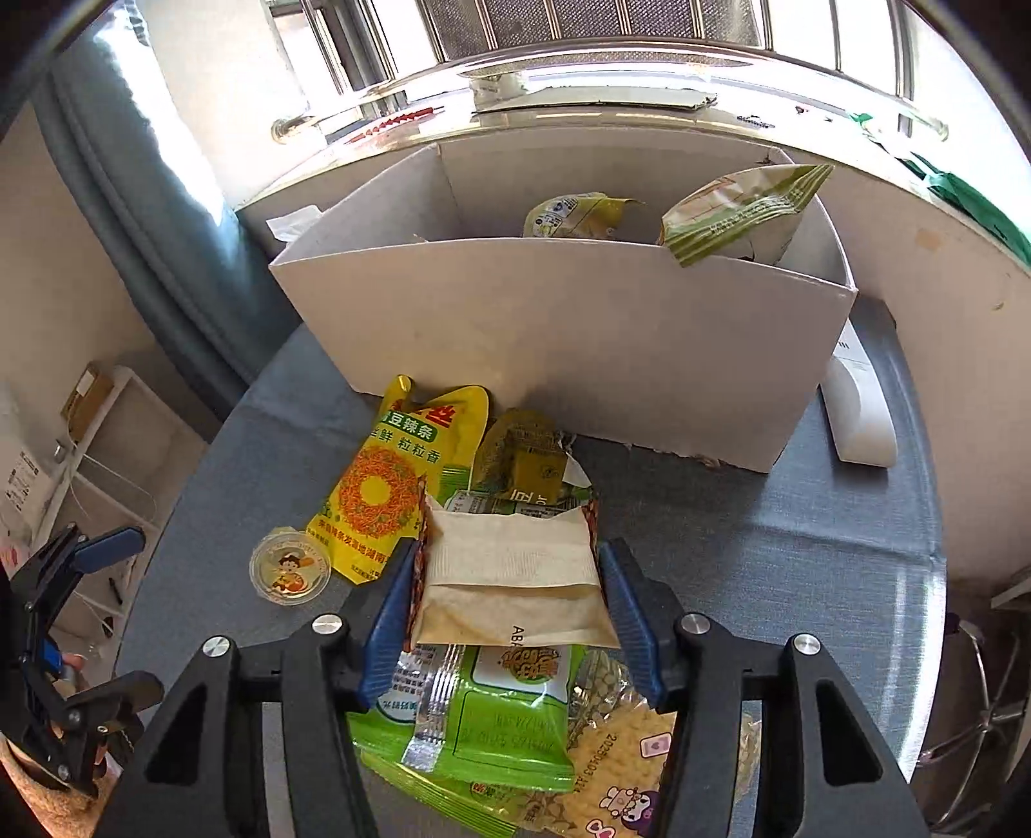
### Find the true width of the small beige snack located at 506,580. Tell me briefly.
Best guess: 5 cm.

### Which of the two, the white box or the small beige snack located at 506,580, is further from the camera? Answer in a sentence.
That would be the white box.

